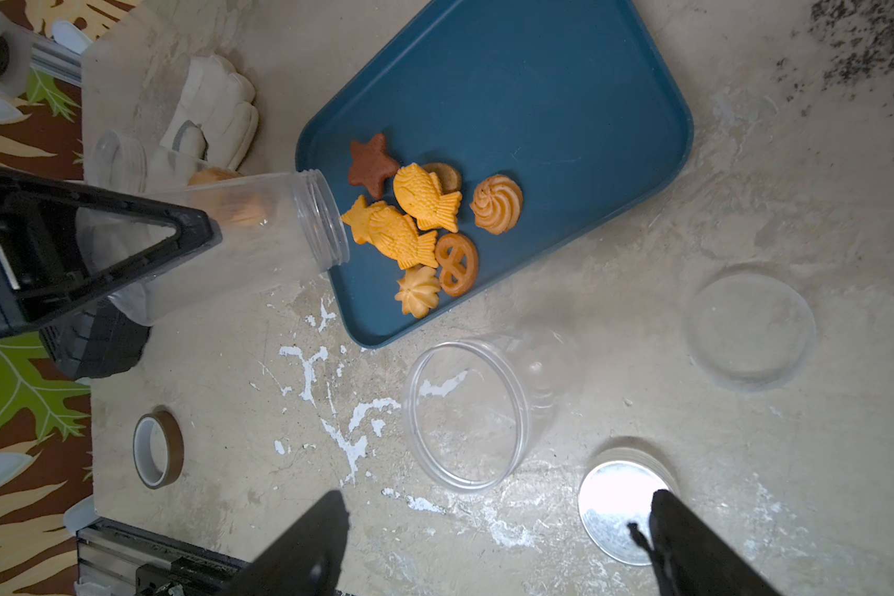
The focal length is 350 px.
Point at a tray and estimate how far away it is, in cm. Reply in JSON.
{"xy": [538, 80], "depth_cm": 26.1}
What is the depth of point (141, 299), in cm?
19.1
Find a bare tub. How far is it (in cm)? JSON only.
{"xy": [467, 412], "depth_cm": 15.7}
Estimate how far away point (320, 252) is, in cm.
23.0
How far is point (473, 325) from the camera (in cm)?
28.6
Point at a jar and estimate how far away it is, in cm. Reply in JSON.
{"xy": [267, 227], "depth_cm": 21.3}
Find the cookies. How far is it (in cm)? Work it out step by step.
Position in the image: (422, 197)
Endpoints: (395, 176), (456, 223)
Span in the image = sqrt((456 - 395)^2 + (223 - 176)^2) = 77 px
Physical span ≈ 6.1 cm
Distance = focal length * physical span / span in the image = 350 * 6.1 / 77 = 27.7 cm
